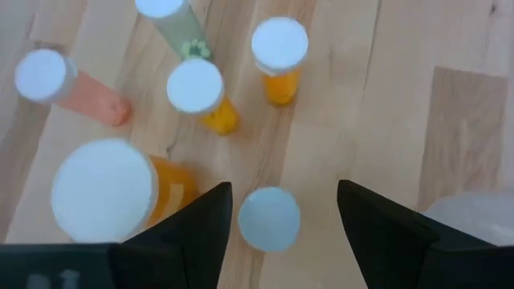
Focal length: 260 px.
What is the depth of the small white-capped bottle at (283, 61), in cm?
11.6
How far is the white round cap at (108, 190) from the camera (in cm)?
11.4
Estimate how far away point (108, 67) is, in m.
0.19
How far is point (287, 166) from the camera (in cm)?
17.2
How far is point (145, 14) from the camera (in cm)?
12.7
